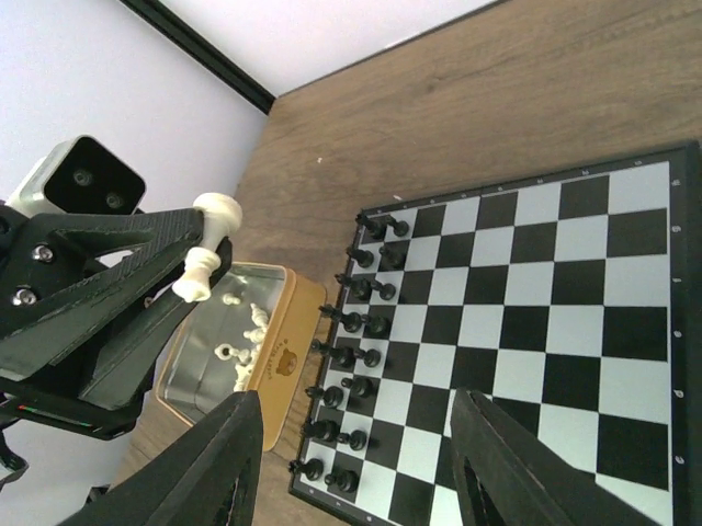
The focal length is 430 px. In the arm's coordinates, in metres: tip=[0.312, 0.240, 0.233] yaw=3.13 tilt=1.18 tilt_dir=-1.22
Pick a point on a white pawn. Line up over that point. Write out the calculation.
White pawn: at (221, 208)
Spot straight below the gripper: (608, 495)
Error right in the picture ≈ -0.049 m
Error up in the picture ≈ 0.077 m
Picture right, in the arm's axes = (cos(yaw), sin(yaw)) = (cos(3.13), sin(3.13)) = (-1.000, 0.012)
Picture up, in the arm's axes = (-sin(yaw), cos(yaw)) = (-0.012, -1.000)
Move = error right × picture right + error up × picture up = -0.049 × (-1.000, 0.012) + 0.077 × (-0.012, -1.000) = (0.048, -0.078) m
Goal = tip + move = (0.312, 0.240) + (0.048, -0.078) = (0.360, 0.162) m
Length of the move = √(0.048² + (-0.078)²) = 0.092 m
Lined up before the move (within 0.02 m)? 0.092 ≥ 0.02, so no
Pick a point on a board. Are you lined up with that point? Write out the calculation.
Board: at (544, 298)
Spot straight below the gripper: (608, 495)
Error right in the picture ≈ -0.003 m
Error up in the picture ≈ 0.117 m
Picture right, in the arm's axes = (cos(yaw), sin(yaw)) = (cos(3.13), sin(3.13)) = (-1.000, 0.012)
Picture up, in the arm's axes = (-sin(yaw), cos(yaw)) = (-0.012, -1.000)
Move = error right × picture right + error up × picture up = -0.003 × (-1.000, 0.012) + 0.117 × (-0.012, -1.000) = (0.002, -0.117) m
Goal = tip + move = (0.312, 0.240) + (0.002, -0.117) = (0.314, 0.123) m
Length of the move = √(0.002² + (-0.117)²) = 0.117 m
Lined up (within 0.02 m)? 0.117 ≥ 0.02, so no
